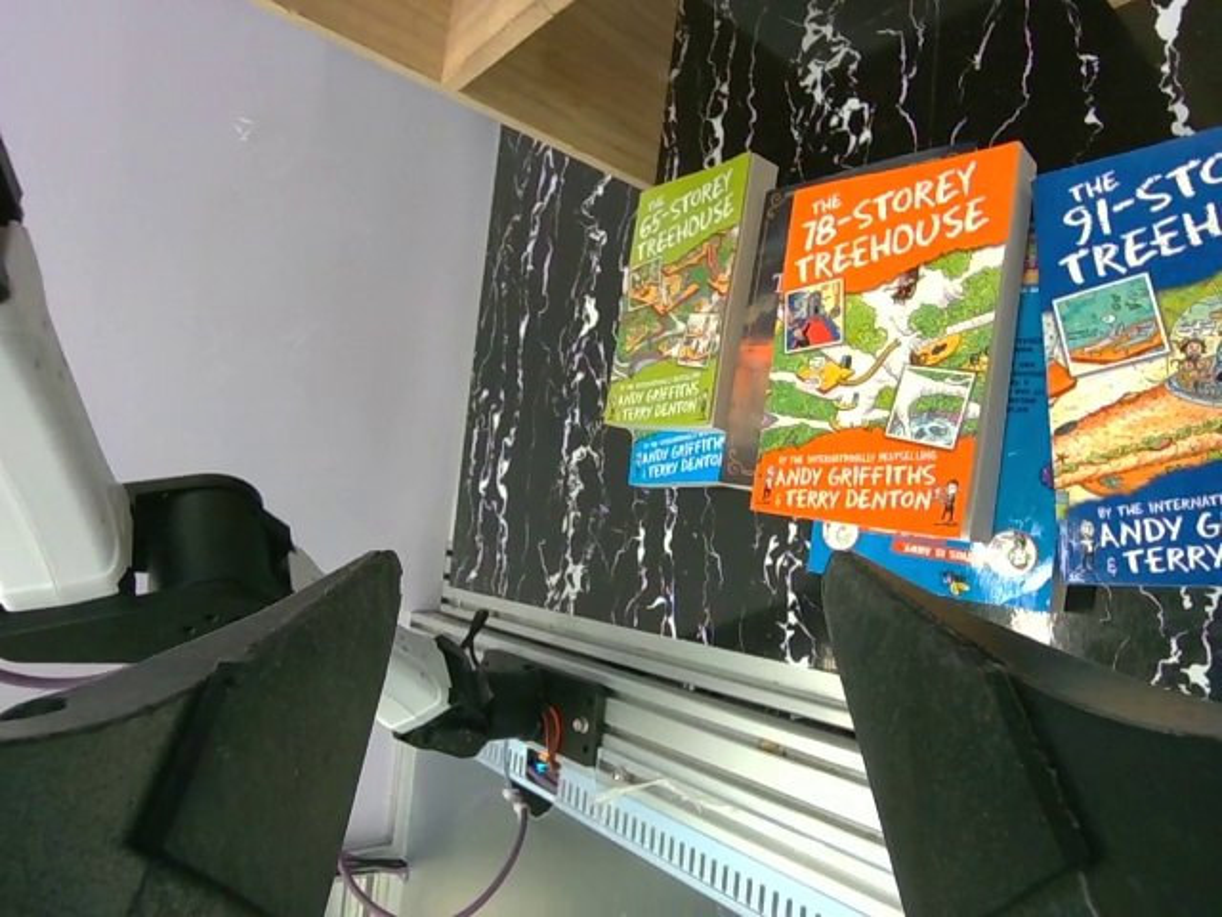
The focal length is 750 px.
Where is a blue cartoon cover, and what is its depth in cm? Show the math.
Location: (1127, 224)
Edges: (1128, 153), (1128, 583)
Size in pixels = 583 - 153 = 430 px
Actual size ~ 19.5 cm
Depth = focal length * actual size / size in pixels = 750 * 19.5 / 430 = 34.0 cm
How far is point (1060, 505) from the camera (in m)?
0.338
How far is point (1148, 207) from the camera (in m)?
0.331
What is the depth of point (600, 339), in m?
0.719
